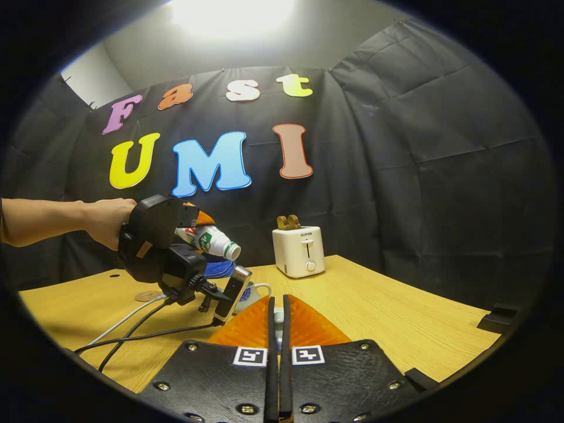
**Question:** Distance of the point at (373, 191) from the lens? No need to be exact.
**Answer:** about 70 centimetres

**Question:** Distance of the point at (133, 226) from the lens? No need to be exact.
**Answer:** about 15 centimetres

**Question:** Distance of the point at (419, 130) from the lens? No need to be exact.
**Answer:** about 48 centimetres

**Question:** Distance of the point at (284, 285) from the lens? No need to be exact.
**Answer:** about 48 centimetres

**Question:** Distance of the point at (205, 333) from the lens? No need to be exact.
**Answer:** about 23 centimetres

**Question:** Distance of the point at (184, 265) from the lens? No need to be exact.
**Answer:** about 19 centimetres

